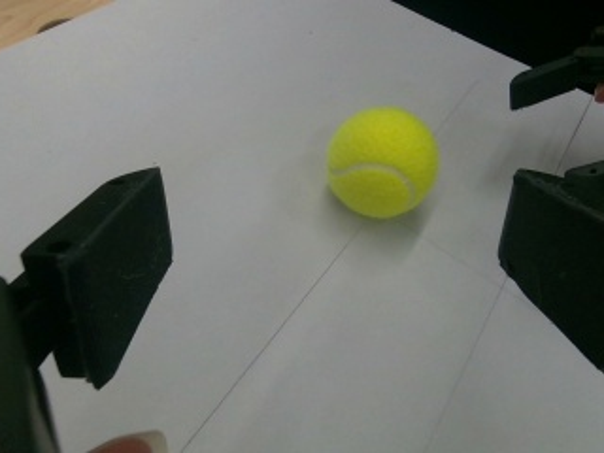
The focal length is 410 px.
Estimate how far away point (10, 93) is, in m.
0.284
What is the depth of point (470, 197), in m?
0.293
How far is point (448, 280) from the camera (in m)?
0.252
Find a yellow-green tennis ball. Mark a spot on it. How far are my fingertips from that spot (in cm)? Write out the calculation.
Where the fingertips would meet: at (327, 208), depth ≈ 10.8 cm
Yellow-green tennis ball: at (382, 163), depth ≈ 22.1 cm
Ahead = object depth - fingertip depth = 22.1 - 10.8 = 11.3 cm
Right of the fingertips ≈ 3.4 cm
Down from the fingertips ≈ -3.0 cm
Distance = sqrt(ahead^2 + right^2 + down^2) = sqrt(11.3^2 + 3.4^2 + (-3.0)^2) = 12.2 cm
